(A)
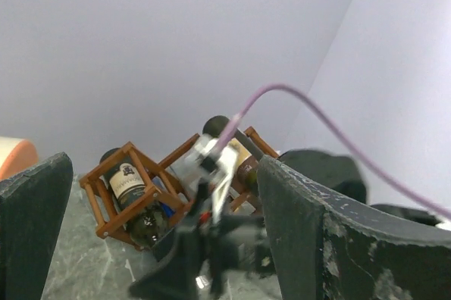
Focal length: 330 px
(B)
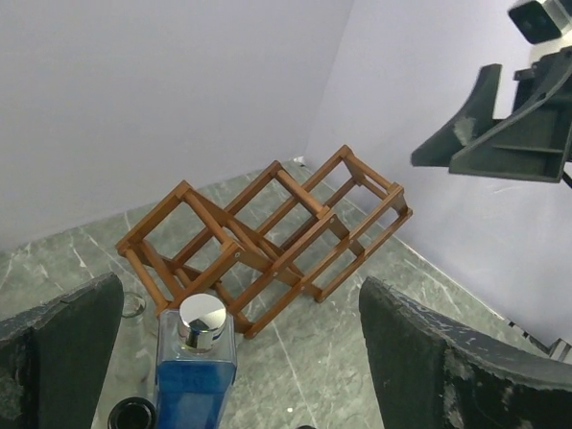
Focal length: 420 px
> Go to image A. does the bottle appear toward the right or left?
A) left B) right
A
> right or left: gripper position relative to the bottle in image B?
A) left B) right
B
